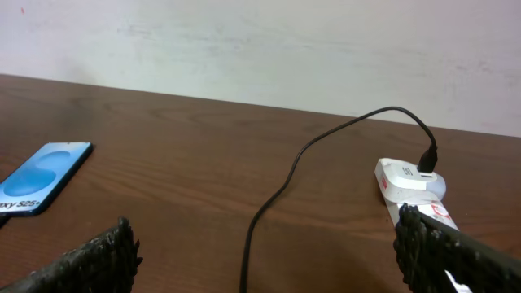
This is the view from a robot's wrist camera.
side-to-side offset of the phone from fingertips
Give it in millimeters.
left by 291 mm
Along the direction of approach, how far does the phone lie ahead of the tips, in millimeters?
207 mm
